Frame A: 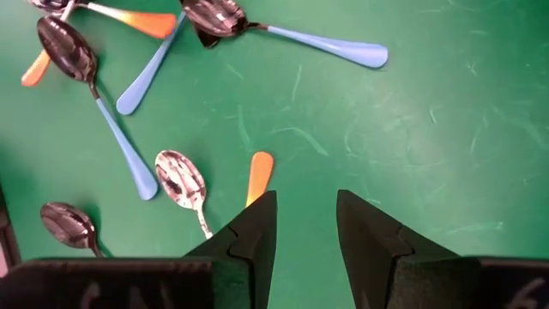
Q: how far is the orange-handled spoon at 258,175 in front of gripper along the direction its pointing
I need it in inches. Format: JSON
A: {"estimate_in": 4.3}
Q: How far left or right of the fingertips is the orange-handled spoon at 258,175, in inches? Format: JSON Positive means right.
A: {"right_in": -1.0}
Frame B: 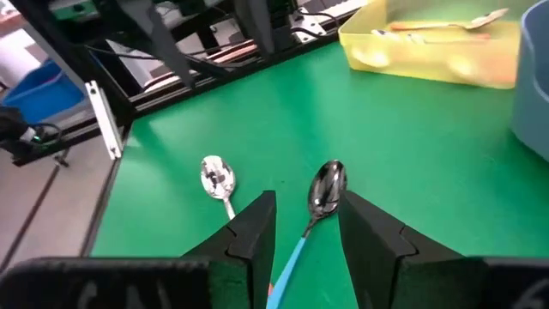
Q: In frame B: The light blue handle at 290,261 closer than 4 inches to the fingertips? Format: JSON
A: {"estimate": false}
